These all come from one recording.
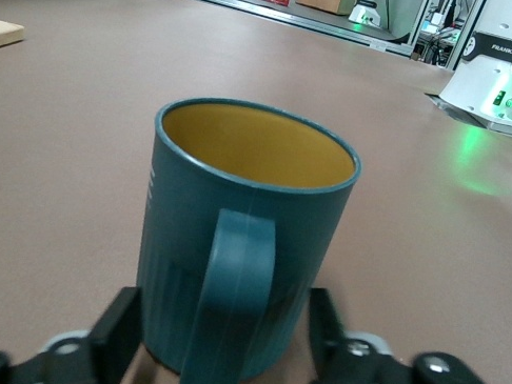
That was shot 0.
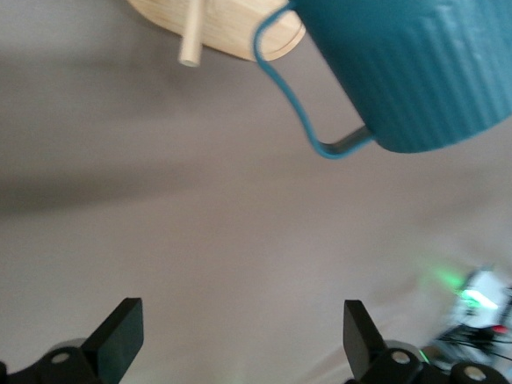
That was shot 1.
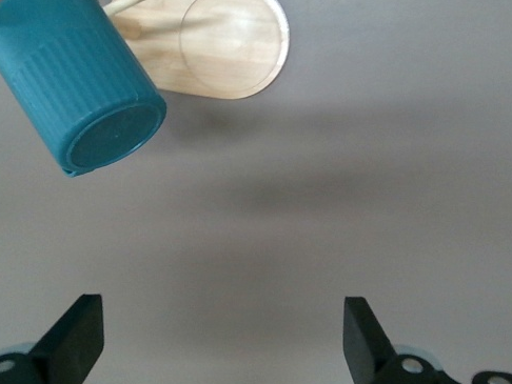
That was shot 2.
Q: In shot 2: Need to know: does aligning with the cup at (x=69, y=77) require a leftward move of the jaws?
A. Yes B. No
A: A
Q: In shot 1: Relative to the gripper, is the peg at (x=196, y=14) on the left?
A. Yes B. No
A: A
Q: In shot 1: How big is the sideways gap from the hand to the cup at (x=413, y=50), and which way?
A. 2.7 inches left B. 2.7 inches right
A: B
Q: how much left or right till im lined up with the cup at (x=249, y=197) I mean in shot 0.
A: 0.4 inches right.
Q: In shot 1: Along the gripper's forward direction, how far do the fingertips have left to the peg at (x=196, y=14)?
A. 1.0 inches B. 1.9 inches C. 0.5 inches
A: A
